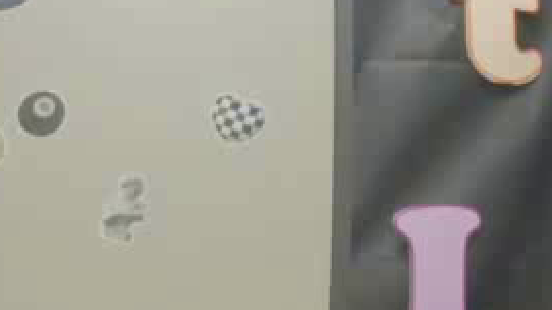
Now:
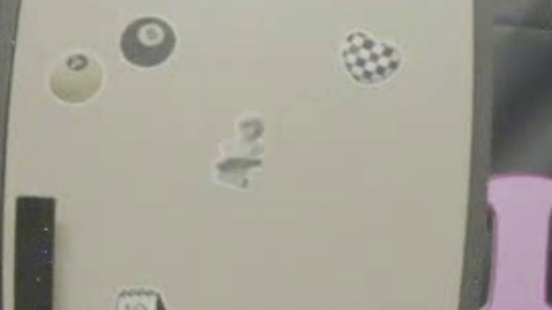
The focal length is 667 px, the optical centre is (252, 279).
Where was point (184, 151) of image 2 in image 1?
[75, 210]
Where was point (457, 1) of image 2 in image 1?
[320, 58]
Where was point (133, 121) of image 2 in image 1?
[30, 184]
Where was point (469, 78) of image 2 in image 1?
[331, 132]
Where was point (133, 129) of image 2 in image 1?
[30, 192]
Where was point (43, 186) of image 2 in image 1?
out of view
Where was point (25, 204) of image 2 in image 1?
out of view
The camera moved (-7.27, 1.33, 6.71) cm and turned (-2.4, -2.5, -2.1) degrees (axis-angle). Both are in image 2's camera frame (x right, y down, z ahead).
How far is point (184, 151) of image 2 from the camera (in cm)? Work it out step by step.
In image 1: (75, 210)
Lens distortion: too large to triangulate
Depth by eye ≈ 49.1 cm
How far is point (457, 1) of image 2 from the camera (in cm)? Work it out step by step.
In image 1: (320, 58)
Lens distortion: too large to triangulate
Depth by eye ≈ 47.9 cm
